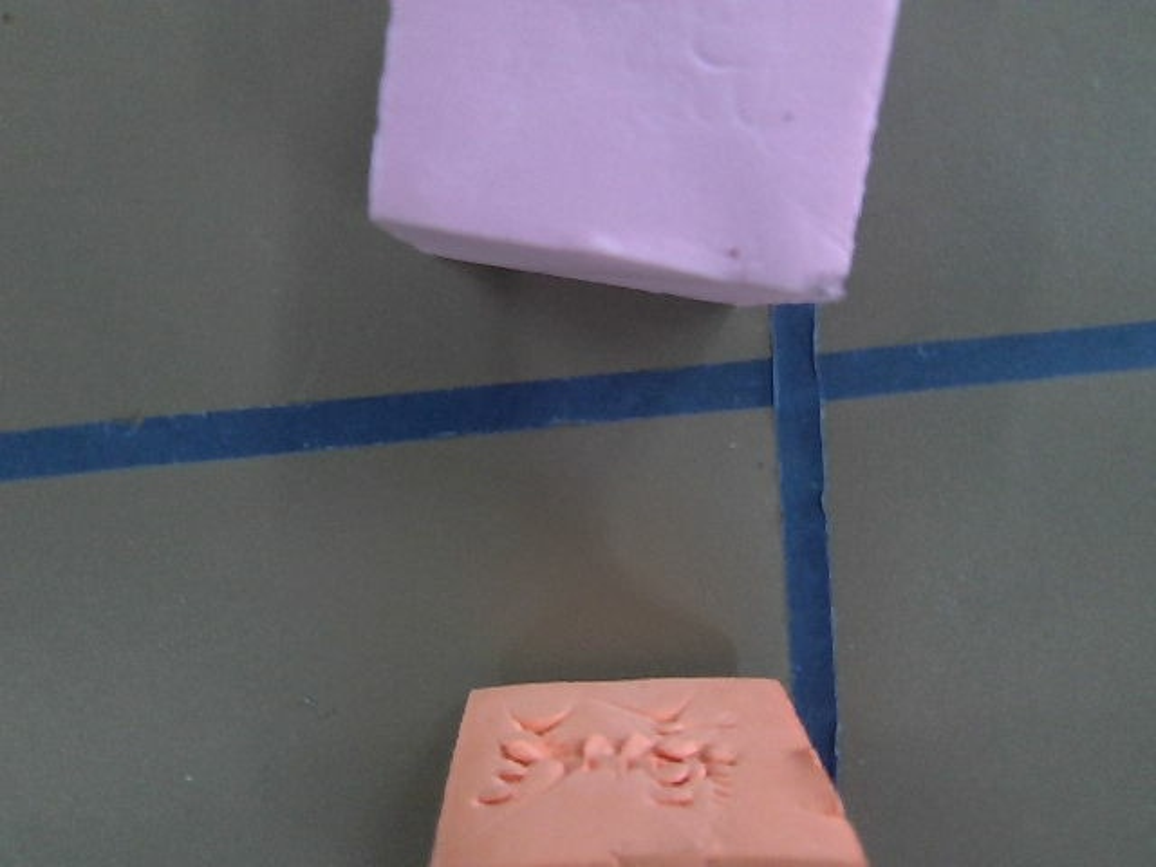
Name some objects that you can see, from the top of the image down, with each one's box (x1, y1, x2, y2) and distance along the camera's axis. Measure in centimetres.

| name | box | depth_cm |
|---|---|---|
| purple foam block | [370, 0, 900, 305] | 10.5 |
| orange foam block | [432, 679, 867, 867] | 12.7 |

